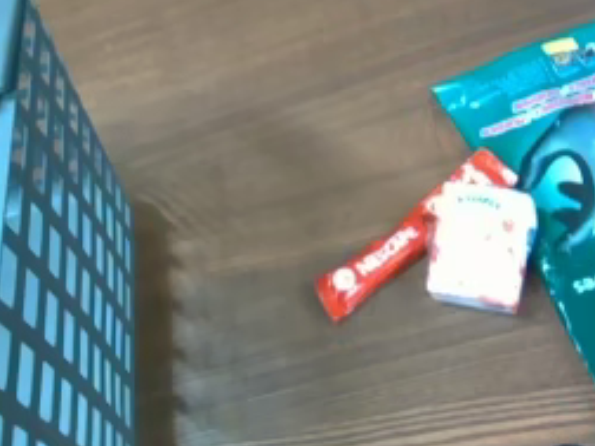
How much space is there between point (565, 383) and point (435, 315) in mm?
84

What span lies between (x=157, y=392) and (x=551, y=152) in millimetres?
314

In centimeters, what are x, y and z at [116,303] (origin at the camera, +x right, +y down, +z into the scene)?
(-11.6, 5.2, 48.2)

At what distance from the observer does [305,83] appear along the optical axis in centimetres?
63.4

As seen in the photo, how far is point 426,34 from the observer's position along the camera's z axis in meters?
0.633

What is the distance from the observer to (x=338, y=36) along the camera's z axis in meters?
0.651

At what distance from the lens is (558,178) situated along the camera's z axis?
53.5 cm

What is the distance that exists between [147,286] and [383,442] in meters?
0.205

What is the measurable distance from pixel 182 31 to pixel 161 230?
0.208 meters

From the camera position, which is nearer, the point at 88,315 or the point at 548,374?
the point at 88,315

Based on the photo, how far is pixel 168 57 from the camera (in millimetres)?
682

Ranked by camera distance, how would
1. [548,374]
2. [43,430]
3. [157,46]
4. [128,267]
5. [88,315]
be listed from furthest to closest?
[157,46] > [128,267] > [548,374] > [88,315] > [43,430]

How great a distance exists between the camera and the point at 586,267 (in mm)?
501

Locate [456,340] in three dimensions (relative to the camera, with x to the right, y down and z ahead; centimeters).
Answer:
(9.8, 7.4, 50.6)

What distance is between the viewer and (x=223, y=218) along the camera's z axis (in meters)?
0.587

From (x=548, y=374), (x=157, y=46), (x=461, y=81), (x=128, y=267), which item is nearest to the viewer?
(x=548, y=374)

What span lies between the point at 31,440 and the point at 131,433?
16.7 centimetres

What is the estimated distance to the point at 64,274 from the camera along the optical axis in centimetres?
37.9

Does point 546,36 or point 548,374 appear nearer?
point 548,374

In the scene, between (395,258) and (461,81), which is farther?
(461,81)

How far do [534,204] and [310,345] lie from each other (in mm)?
173

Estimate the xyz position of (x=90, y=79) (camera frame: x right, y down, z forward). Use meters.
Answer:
(-0.192, -0.134, 0.692)

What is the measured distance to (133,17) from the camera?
718 millimetres
